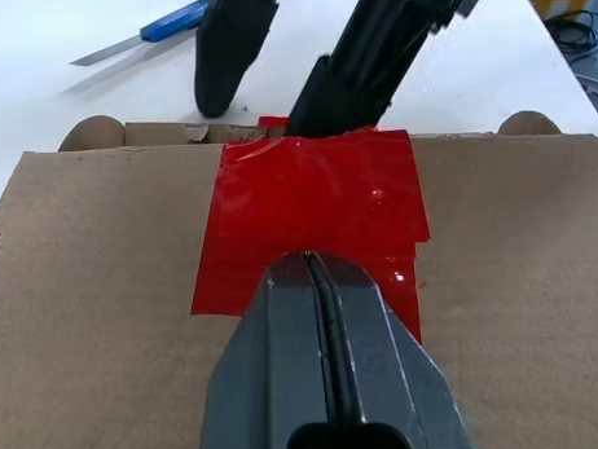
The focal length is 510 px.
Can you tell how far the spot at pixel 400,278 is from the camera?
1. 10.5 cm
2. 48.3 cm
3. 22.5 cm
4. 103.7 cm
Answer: 1
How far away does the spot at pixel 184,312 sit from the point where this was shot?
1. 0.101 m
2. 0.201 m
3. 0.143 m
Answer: 1
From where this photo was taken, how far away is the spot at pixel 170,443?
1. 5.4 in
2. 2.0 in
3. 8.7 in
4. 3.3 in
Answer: 4
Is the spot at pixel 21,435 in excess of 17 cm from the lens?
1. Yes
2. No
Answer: 2
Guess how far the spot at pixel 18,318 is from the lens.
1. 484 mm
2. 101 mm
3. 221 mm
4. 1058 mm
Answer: 2
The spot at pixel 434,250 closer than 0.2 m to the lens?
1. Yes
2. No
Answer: 1
